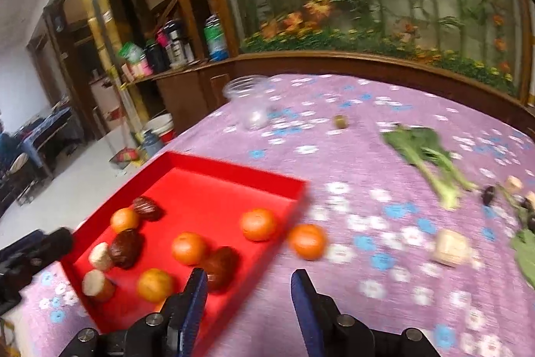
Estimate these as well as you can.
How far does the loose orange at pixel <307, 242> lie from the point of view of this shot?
roughly 0.195 m
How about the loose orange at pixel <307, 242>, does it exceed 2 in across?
no
